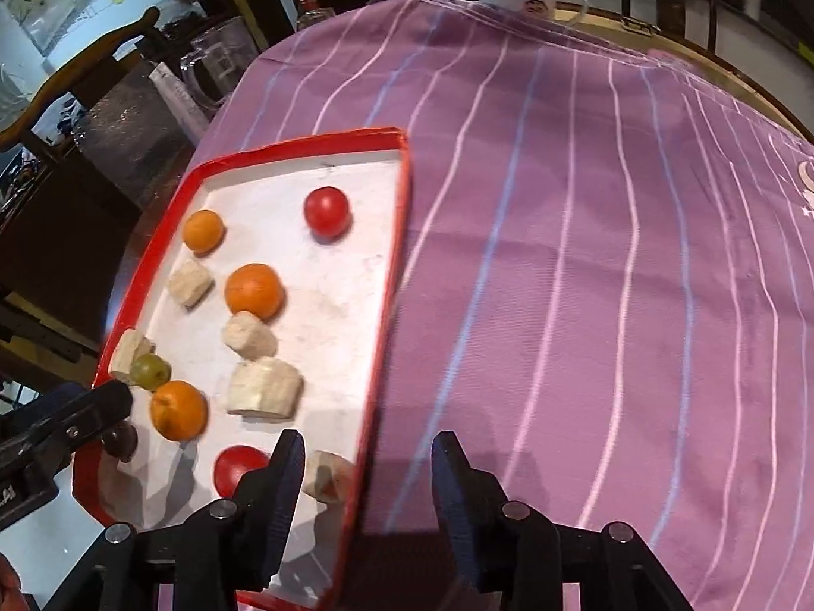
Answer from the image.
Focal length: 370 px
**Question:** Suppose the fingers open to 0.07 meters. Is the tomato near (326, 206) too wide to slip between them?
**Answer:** No

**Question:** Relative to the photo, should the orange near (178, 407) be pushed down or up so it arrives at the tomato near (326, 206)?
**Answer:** up

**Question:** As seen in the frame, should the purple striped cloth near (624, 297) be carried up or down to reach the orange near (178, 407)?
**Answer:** down

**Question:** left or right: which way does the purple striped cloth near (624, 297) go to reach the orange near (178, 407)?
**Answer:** left

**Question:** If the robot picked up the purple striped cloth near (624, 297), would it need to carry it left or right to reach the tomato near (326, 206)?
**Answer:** left

